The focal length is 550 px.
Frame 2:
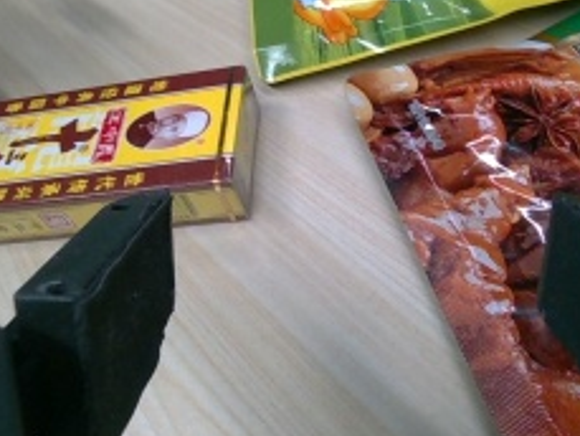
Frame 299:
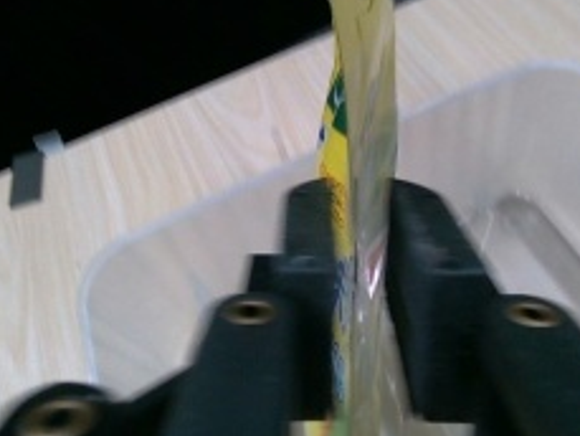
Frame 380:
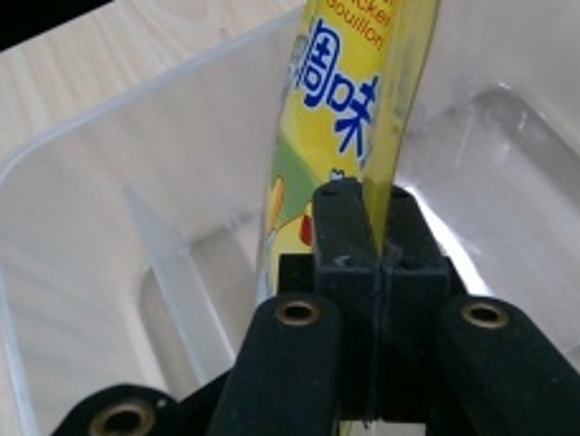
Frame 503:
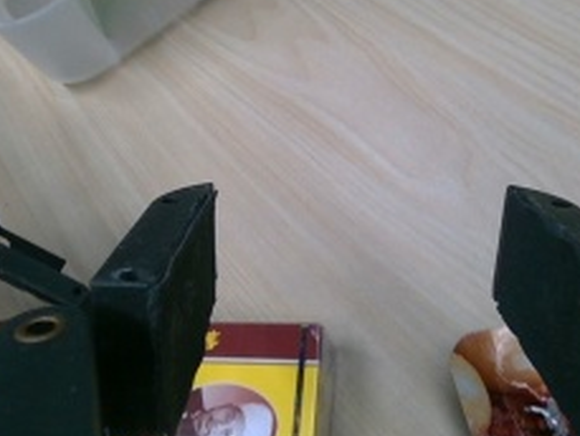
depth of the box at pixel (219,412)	159 mm
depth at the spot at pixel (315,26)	259 mm
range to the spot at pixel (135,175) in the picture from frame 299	368 mm
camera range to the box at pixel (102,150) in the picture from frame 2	201 mm
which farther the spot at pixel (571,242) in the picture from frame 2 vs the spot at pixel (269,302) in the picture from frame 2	the spot at pixel (269,302) in the picture from frame 2
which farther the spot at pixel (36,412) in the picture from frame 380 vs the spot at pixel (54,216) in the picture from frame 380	the spot at pixel (54,216) in the picture from frame 380
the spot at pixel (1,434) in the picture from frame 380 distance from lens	232 mm
